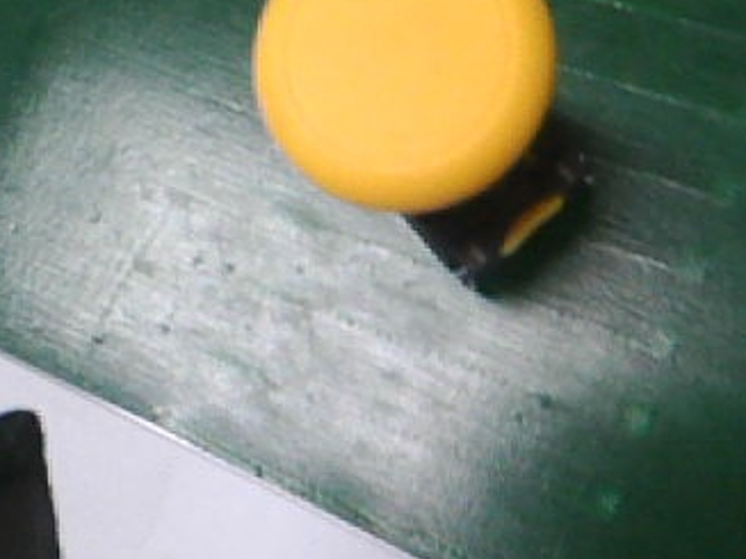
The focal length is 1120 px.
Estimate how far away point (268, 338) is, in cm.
20.7
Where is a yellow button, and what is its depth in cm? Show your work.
Position in the image: (404, 42)
Endpoints: (256, 61), (555, 61)
Span in pixels = 555 - 256 = 299 px
Real span ≈ 3.8 cm
Distance from the camera = focal length × real span / span in pixels = 1120 × 3.8 / 299 = 14.2 cm
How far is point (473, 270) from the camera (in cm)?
19.1
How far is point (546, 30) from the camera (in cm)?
13.9
